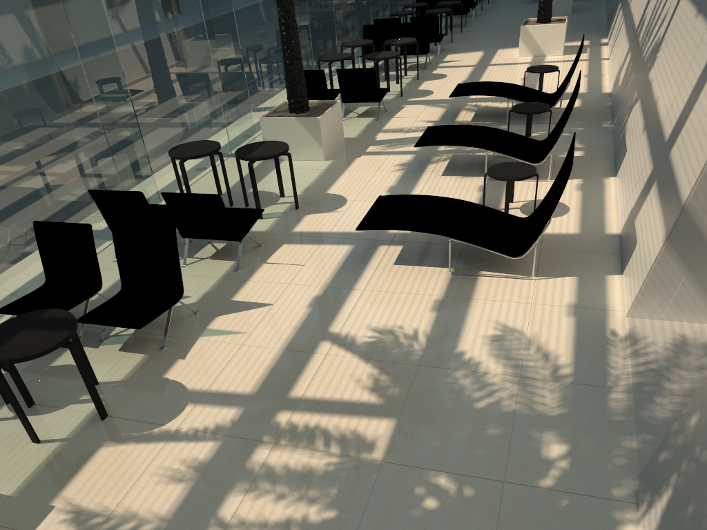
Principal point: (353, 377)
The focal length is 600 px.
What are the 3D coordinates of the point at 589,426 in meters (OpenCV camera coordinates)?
(1.67, 0.35, 4.27)

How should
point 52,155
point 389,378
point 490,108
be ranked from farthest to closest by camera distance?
point 490,108 → point 52,155 → point 389,378

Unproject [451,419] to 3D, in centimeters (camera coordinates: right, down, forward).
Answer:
(72, 31, 445)

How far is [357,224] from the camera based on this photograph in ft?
24.2

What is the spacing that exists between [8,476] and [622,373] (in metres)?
4.68

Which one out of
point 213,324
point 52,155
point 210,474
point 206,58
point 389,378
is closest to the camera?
point 210,474

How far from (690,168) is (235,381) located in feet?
13.1

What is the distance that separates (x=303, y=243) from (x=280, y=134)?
3203 mm

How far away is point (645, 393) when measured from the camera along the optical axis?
14.7ft

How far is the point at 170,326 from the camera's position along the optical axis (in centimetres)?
585

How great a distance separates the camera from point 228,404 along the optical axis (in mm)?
4811

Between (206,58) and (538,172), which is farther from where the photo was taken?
(206,58)

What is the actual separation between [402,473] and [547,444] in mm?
1026

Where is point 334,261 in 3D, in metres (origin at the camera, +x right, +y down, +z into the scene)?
(-0.21, -1.27, 6.63)

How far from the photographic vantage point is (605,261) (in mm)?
6125

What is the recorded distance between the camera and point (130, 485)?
4196mm

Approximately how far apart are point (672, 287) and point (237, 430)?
374 centimetres

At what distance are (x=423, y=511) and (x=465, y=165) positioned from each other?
20.8ft

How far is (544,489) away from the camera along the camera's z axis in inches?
152

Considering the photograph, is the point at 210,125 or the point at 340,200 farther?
the point at 210,125

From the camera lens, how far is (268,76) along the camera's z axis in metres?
10.9

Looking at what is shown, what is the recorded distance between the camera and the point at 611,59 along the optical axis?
41.5ft

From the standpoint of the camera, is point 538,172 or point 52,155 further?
point 538,172
